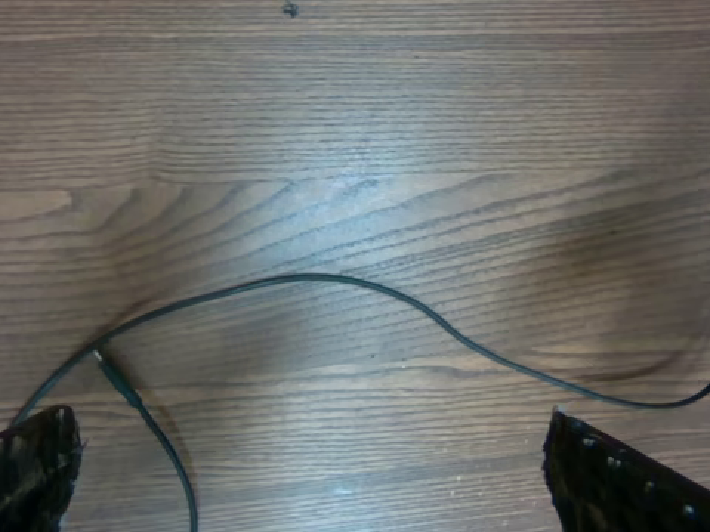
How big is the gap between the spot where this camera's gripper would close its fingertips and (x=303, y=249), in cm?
21.5

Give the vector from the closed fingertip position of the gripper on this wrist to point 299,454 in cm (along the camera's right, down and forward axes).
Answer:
(-2.8, 8.8, 21.3)

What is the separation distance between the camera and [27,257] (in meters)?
0.270

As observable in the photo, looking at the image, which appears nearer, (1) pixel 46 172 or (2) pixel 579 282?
(1) pixel 46 172

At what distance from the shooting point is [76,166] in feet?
0.899

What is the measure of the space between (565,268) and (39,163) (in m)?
0.345

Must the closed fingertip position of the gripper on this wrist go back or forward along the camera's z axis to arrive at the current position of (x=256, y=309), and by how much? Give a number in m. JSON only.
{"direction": "forward", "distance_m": 0.204}

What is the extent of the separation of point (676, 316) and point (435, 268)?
0.614 feet

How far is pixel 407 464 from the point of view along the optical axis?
32.3 centimetres

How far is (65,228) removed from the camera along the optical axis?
0.274 metres

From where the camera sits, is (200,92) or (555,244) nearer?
(200,92)

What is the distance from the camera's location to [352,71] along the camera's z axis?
0.307m

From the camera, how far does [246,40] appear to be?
0.293 meters

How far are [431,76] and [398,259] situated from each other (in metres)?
0.122

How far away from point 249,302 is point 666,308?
0.973 ft

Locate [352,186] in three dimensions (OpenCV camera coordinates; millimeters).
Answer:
(-2, -51, 309)

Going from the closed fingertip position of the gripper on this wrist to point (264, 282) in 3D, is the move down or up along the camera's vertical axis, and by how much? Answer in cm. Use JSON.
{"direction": "up", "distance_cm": 2.3}

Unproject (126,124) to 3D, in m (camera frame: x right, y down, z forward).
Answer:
(-0.138, -0.085, 0.279)

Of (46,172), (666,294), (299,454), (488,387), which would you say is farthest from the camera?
(666,294)

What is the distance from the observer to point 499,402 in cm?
33.6

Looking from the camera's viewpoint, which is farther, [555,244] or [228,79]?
[555,244]

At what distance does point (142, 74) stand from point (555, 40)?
27.2 cm

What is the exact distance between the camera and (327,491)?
312mm

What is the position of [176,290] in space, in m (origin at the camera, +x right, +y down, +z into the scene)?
(-0.110, 0.015, 0.288)

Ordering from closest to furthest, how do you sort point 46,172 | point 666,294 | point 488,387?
1. point 46,172
2. point 488,387
3. point 666,294

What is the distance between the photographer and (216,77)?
0.950 feet

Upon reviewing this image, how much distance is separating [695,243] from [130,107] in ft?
1.306
